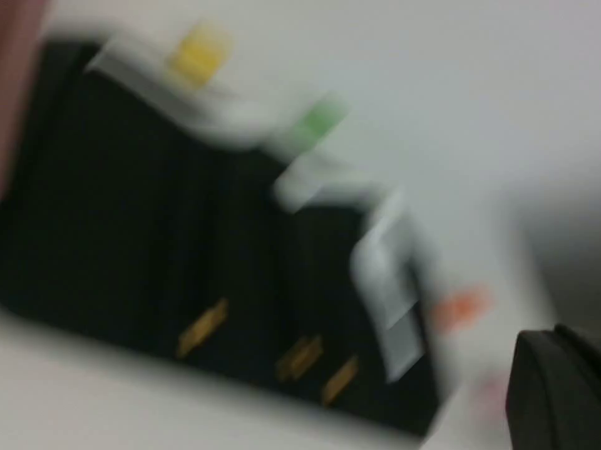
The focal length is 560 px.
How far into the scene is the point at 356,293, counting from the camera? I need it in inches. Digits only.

24.9

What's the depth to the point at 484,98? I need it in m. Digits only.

0.787

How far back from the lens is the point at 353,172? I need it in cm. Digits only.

79.7

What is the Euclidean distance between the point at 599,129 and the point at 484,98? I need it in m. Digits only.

0.214

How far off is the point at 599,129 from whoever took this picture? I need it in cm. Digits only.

85.2

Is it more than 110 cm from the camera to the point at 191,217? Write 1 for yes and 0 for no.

0

